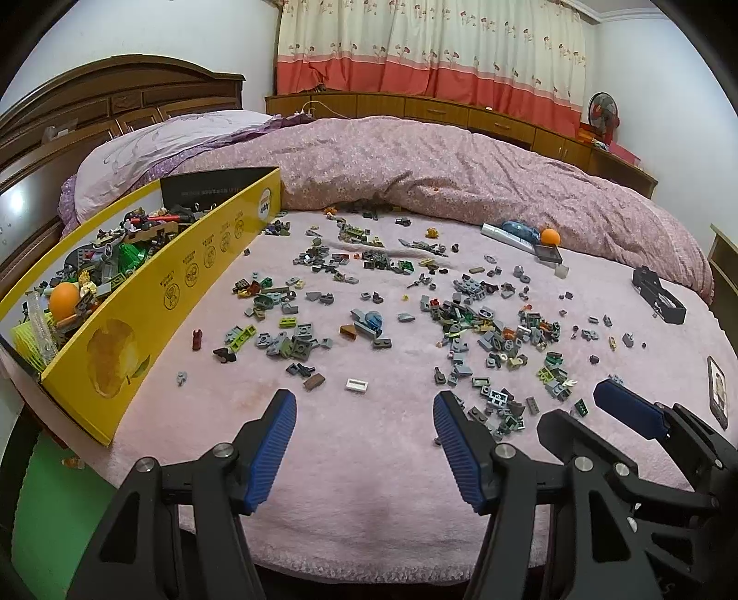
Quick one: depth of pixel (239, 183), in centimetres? 47.2 cm.
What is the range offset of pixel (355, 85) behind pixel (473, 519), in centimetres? Pixel (355, 85) is farther by 171.1 cm.
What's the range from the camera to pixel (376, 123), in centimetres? Depth: 63.2 cm.
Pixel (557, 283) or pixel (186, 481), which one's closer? Pixel (186, 481) is in front.
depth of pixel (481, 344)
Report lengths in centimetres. About 24.9 cm from the camera.
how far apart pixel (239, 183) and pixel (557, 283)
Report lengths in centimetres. About 58.7 cm, straight-line.
